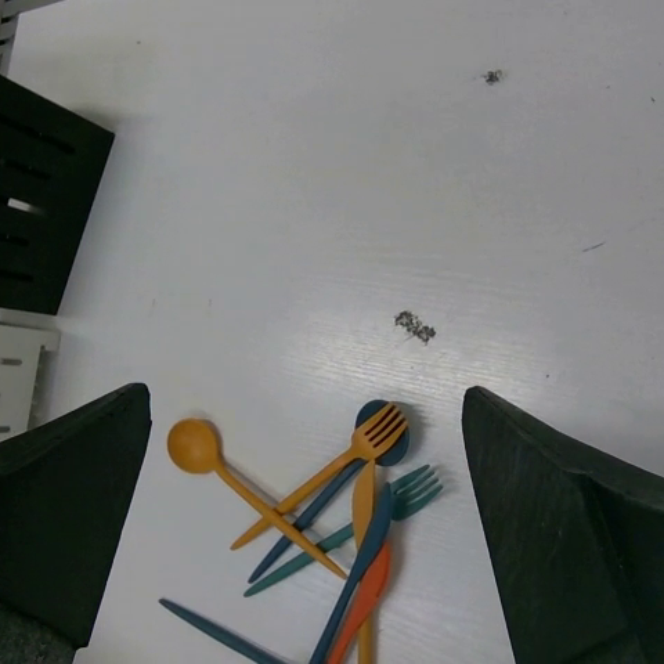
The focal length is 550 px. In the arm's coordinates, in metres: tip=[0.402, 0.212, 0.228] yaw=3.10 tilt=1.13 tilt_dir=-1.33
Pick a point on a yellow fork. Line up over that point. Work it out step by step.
Yellow fork: pixel (381, 430)
Going straight down, the gripper lands at: (490, 413)
Error right in the image ≈ -0.068 m
Error up in the image ≈ -0.011 m
Image right, in the arm's axes = (cos(yaw), sin(yaw)) = (cos(3.10), sin(3.10)) = (-0.999, 0.042)
Image up, in the arm's axes = (-sin(yaw), cos(yaw)) = (-0.042, -0.999)
Move = error right · image right + error up · image up = -0.068 · (-0.999, 0.042) + (-0.011) · (-0.042, -0.999) = (0.068, 0.008) m
Goal = tip + move = (0.402, 0.212) + (0.068, 0.008) = (0.470, 0.220) m
Length of the move = √(0.068² + 0.008²) = 0.068 m
Lined up before the move (within 0.02 m)? 0.068 ≥ 0.02, so no
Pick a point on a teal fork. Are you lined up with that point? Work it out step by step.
Teal fork: pixel (417, 487)
Going straight down, the gripper lands at: (490, 413)
Error right in the image ≈ -0.046 m
Error up in the image ≈ -0.046 m
Image right, in the arm's axes = (cos(yaw), sin(yaw)) = (cos(3.10), sin(3.10)) = (-0.999, 0.042)
Image up, in the arm's axes = (-sin(yaw), cos(yaw)) = (-0.042, -0.999)
Move = error right · image right + error up · image up = -0.046 · (-0.999, 0.042) + (-0.046) · (-0.042, -0.999) = (0.048, 0.044) m
Goal = tip + move = (0.402, 0.212) + (0.048, 0.044) = (0.450, 0.256) m
Length of the move = √(0.048² + 0.044²) = 0.065 m
Lined up (within 0.02 m)? 0.065 ≥ 0.02, so no
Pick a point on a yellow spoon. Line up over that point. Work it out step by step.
Yellow spoon: pixel (195, 446)
Going straight down, the gripper lands at: (490, 413)
Error right in the image ≈ -0.223 m
Error up in the image ≈ -0.024 m
Image right, in the arm's axes = (cos(yaw), sin(yaw)) = (cos(3.10), sin(3.10)) = (-0.999, 0.042)
Image up, in the arm's axes = (-sin(yaw), cos(yaw)) = (-0.042, -0.999)
Move = error right · image right + error up · image up = -0.223 · (-0.999, 0.042) + (-0.024) · (-0.042, -0.999) = (0.224, 0.015) m
Goal = tip + move = (0.402, 0.212) + (0.224, 0.015) = (0.626, 0.227) m
Length of the move = √(0.224² + 0.015²) = 0.225 m
Lined up before the move (within 0.02 m)? 0.225 ≥ 0.02, so no
